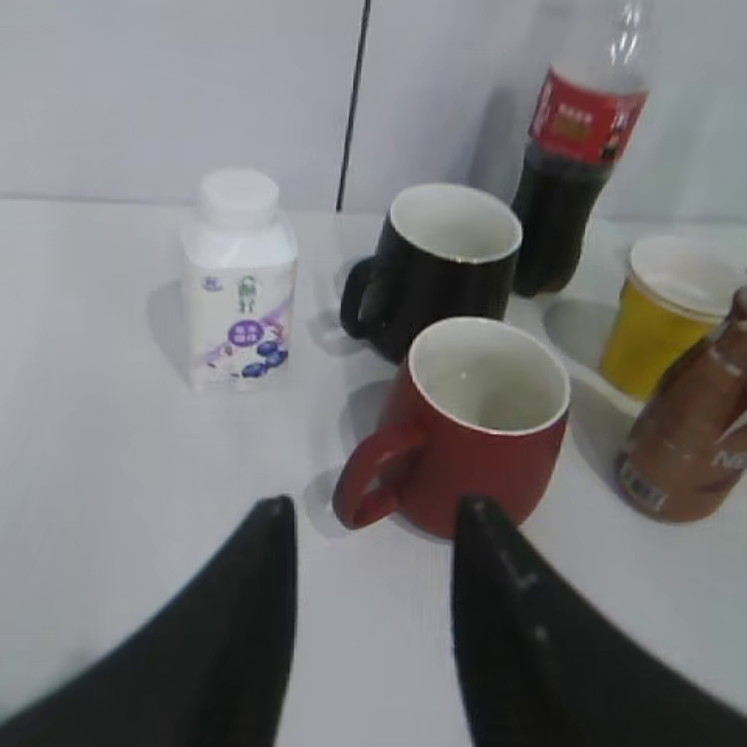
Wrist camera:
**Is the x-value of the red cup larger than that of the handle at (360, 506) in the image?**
Yes

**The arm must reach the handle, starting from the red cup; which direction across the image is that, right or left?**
Left

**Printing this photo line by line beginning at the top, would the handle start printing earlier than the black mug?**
No

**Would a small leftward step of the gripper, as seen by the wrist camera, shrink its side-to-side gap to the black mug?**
No

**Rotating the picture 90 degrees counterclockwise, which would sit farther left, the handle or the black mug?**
The black mug

